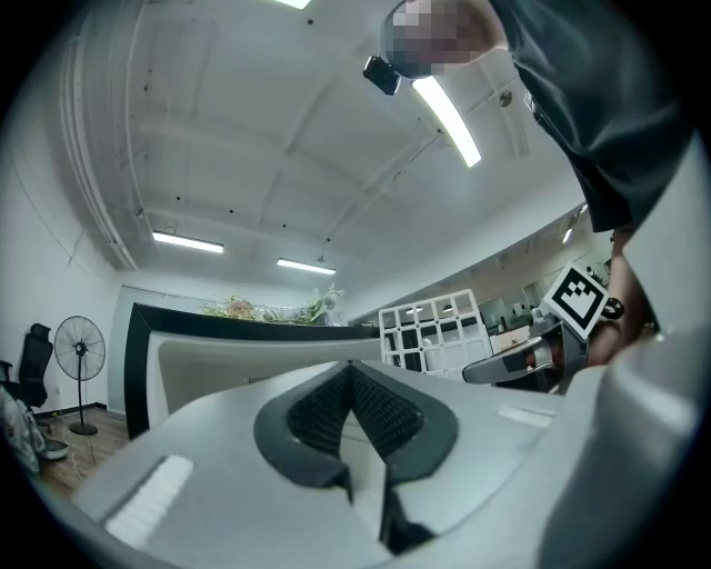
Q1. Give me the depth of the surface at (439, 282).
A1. Its depth is about 386.5 cm.

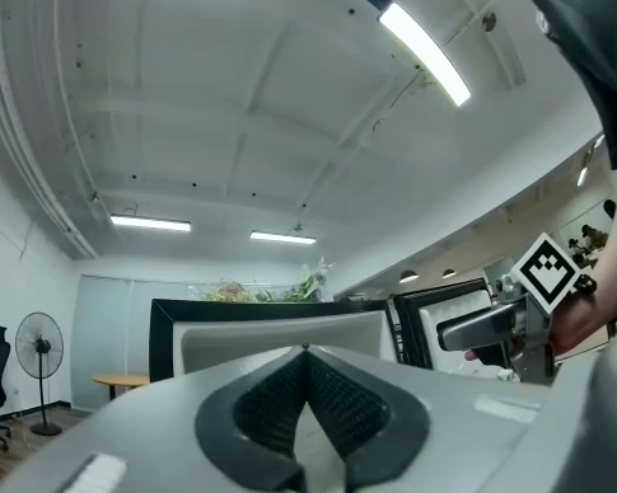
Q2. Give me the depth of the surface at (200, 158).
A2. Its depth is about 279.0 cm.

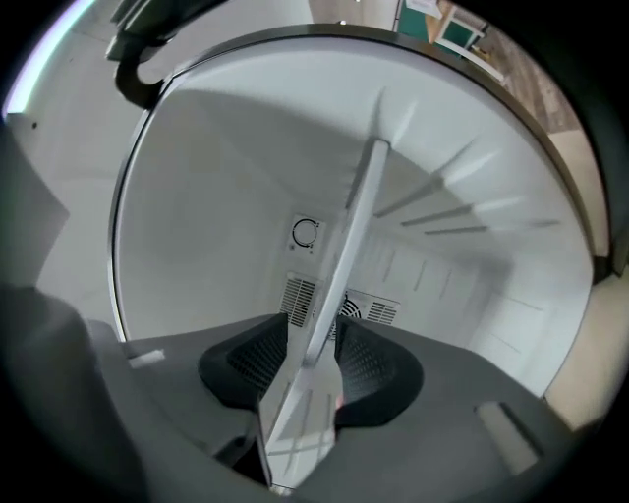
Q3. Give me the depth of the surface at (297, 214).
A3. Its depth is about 24.6 cm.

